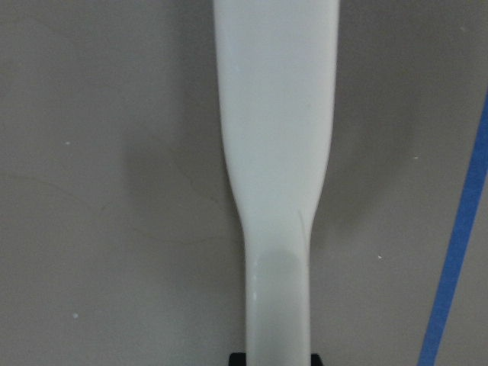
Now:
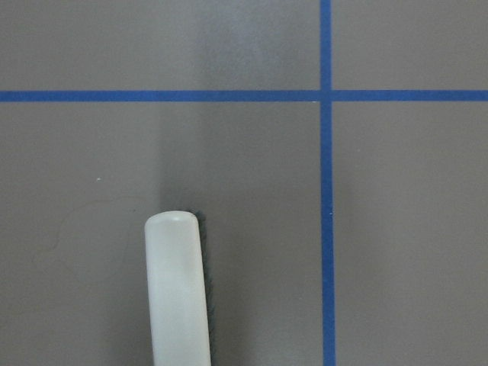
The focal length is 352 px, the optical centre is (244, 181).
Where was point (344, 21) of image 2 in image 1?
out of view
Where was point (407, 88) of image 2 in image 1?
out of view
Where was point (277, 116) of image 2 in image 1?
out of view
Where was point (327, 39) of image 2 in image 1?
out of view
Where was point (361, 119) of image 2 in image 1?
out of view
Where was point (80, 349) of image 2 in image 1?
[68, 102]
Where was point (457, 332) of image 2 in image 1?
out of view
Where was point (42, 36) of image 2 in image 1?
out of view
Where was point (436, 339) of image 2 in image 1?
out of view
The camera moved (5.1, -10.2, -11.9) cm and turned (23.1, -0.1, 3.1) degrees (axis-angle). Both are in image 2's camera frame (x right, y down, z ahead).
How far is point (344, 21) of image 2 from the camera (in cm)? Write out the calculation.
In image 1: out of view, so can't triangulate
Estimated depth ≈ 31.3 cm
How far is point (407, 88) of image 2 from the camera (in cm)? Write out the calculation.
In image 1: out of view, so can't triangulate
Estimated depth ≈ 30.6 cm
